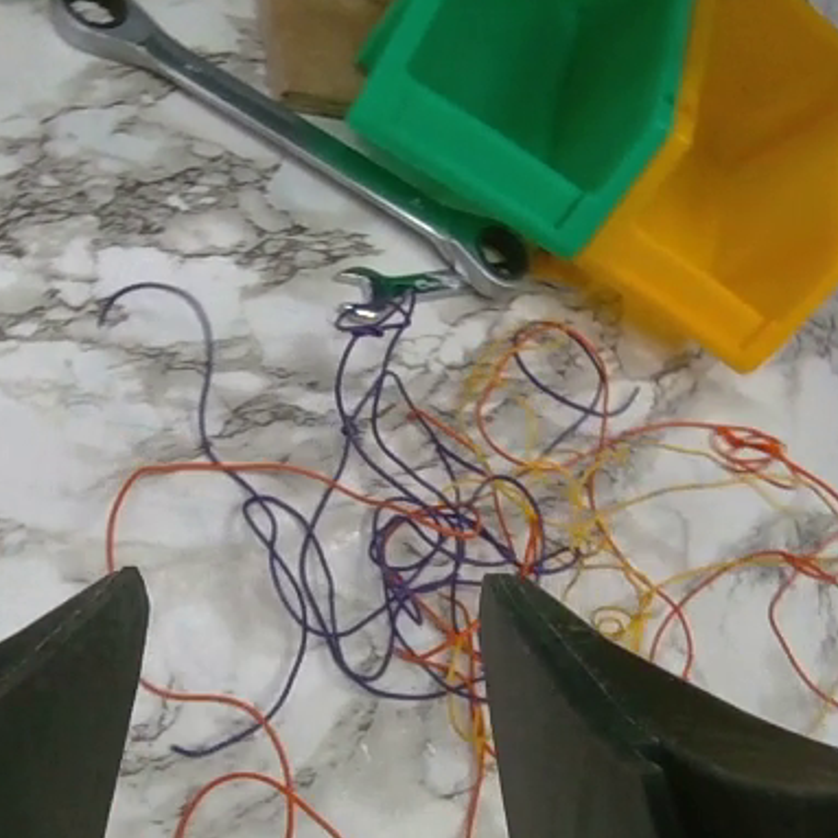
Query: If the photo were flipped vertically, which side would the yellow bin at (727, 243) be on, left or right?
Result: right
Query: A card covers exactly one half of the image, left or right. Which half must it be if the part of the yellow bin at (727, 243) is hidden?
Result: right
